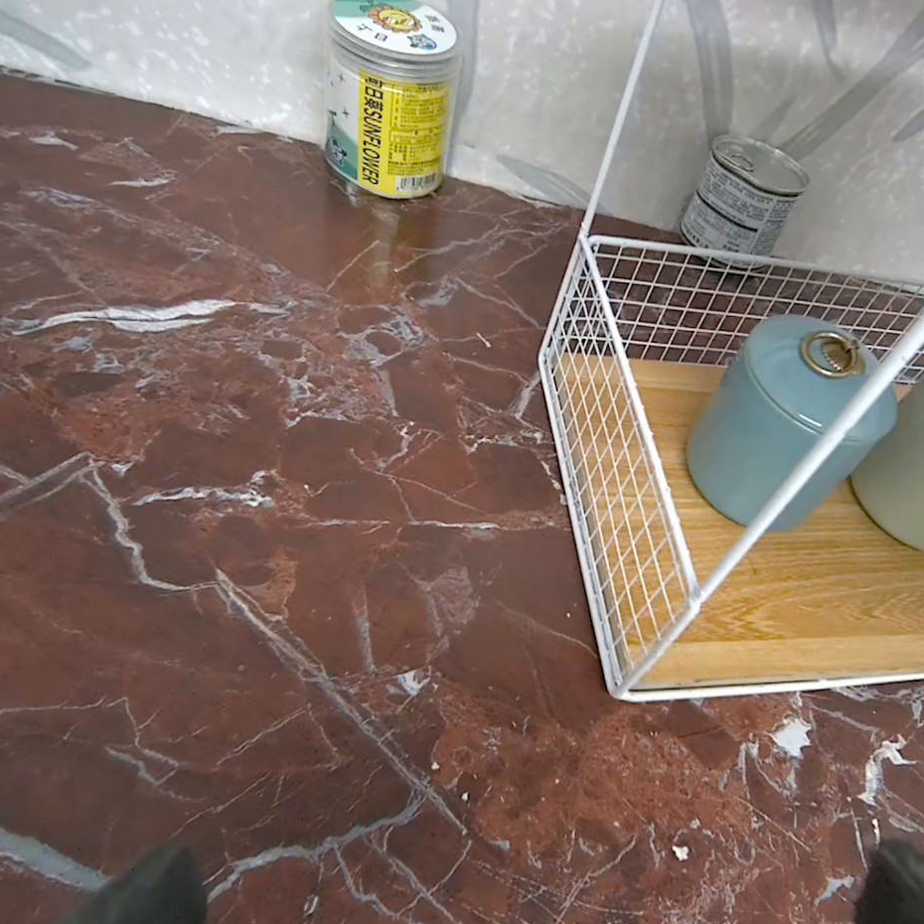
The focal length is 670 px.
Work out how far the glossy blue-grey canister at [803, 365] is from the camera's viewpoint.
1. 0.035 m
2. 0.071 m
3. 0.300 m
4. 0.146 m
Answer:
3
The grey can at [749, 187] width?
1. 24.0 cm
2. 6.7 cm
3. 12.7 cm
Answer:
2
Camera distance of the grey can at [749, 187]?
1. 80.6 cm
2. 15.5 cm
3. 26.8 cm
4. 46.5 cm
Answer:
4
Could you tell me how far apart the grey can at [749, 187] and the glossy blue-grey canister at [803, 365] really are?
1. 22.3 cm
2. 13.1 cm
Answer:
1
